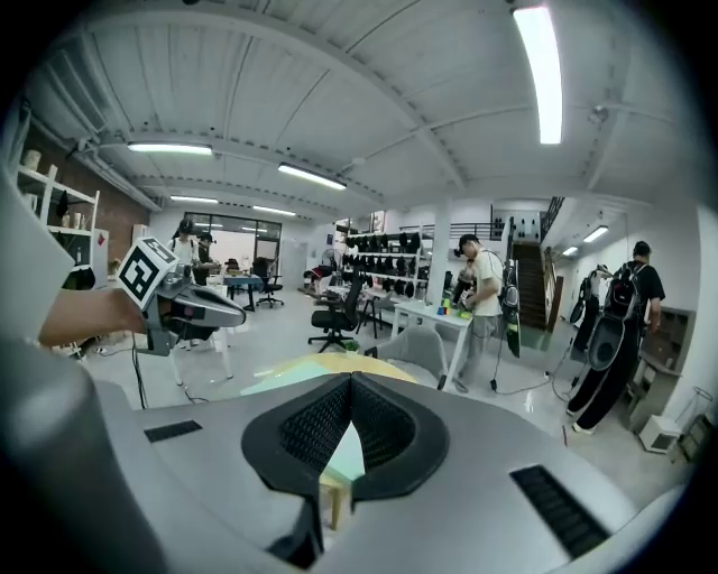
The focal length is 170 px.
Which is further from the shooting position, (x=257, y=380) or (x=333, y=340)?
(x=333, y=340)

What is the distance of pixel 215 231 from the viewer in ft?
14.539

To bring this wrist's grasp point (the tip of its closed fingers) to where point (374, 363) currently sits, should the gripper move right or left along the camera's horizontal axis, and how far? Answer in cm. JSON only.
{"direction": "right", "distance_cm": 9.2}

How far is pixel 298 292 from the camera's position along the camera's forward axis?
5678mm

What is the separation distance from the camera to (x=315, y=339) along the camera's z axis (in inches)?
88.09

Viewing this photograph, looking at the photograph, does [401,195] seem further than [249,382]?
Yes

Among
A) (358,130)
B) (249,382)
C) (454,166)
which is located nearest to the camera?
(249,382)

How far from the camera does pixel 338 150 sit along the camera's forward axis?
7.042ft

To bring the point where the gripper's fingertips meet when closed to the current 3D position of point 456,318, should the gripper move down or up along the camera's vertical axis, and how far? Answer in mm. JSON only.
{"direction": "down", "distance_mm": 237}

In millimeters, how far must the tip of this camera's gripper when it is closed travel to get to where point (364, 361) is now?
719

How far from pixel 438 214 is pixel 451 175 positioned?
806 mm

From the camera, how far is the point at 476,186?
228.3cm

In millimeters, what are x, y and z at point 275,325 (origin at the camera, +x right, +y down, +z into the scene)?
(-1410, 649, 2784)

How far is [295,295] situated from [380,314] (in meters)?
3.136

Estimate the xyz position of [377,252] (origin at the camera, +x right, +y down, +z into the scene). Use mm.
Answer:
(434, -723, 3351)

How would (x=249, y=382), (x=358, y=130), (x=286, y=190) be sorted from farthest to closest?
(x=286, y=190) → (x=358, y=130) → (x=249, y=382)

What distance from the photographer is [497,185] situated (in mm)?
2022

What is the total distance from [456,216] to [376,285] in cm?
646.8

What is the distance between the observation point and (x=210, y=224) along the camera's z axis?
4.269m

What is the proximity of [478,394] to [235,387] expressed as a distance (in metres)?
2.454

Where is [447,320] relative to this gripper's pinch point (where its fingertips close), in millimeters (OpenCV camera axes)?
(844, 236, 1332)

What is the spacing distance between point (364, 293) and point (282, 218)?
12.842 feet

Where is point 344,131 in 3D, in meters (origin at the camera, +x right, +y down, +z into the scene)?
(-0.140, -2.023, 1.723)

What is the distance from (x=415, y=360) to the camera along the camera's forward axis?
1087 millimetres

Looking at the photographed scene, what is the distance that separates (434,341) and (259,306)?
383.1 cm

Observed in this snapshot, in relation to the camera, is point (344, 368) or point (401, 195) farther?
point (401, 195)

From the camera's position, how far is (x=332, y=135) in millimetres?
1790
